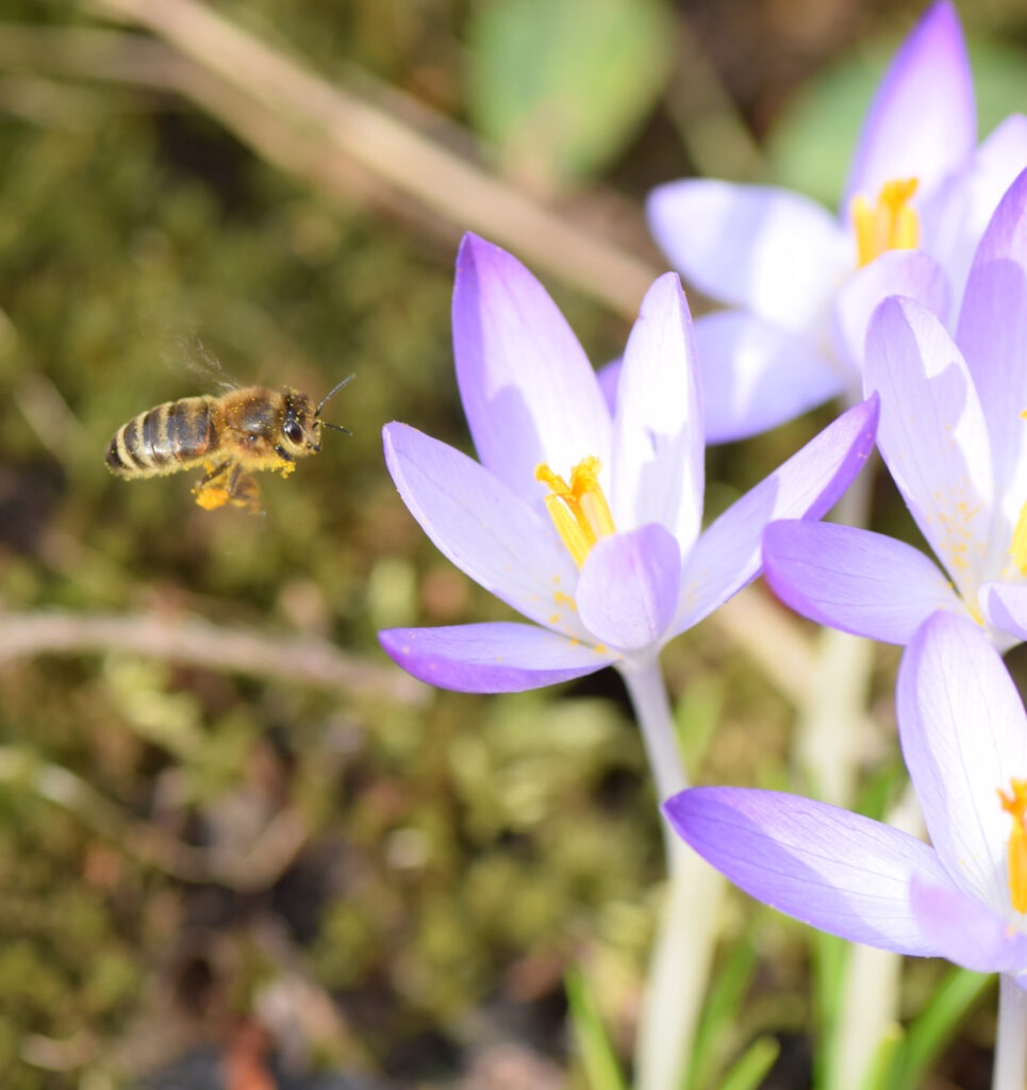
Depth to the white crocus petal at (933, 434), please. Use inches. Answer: Around 3.8in.
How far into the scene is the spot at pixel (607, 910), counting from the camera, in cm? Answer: Around 13.6cm.
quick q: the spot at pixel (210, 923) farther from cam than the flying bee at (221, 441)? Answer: Yes.
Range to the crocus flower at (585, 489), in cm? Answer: Around 10.0cm.
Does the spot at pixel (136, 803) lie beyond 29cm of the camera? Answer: No.
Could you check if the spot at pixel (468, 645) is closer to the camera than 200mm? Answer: Yes.
